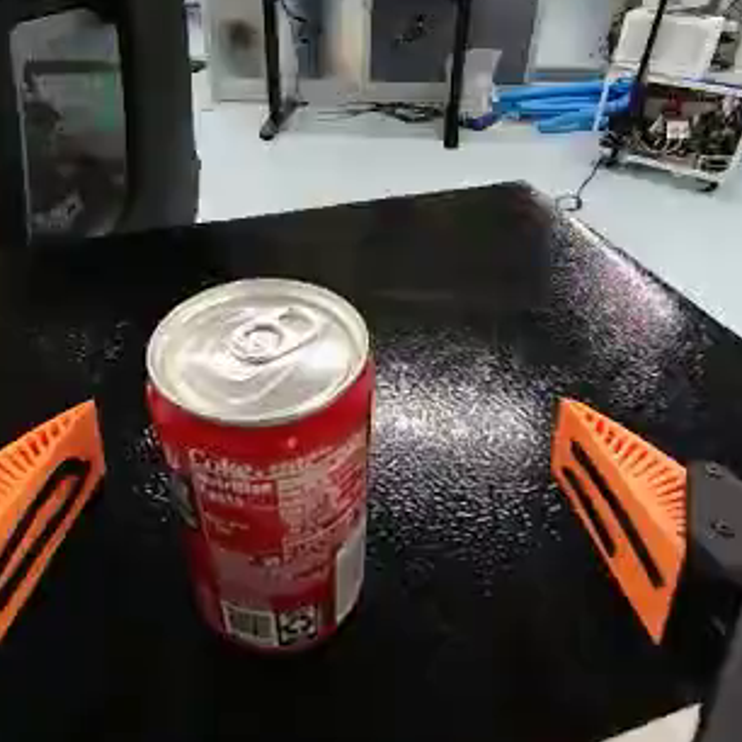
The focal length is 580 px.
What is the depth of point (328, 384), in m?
0.133
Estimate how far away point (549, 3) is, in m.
2.842
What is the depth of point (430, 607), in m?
0.192
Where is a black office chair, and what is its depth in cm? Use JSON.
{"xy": [83, 49], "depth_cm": 51.8}
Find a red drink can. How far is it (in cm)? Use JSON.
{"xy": [270, 498], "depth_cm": 13.5}
